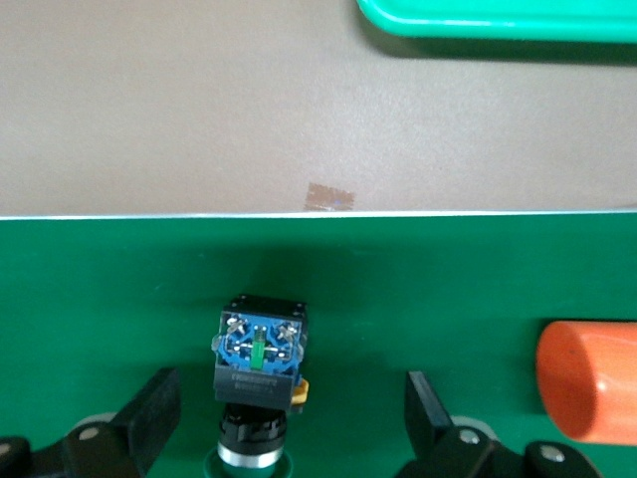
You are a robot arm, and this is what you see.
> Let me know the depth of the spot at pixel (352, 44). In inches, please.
9
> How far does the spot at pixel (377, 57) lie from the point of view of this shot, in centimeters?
23
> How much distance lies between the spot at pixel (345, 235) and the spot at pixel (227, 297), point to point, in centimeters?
6
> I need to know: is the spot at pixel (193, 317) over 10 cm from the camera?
Yes.
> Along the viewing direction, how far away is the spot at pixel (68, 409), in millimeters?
190
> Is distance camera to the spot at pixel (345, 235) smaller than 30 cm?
Yes.
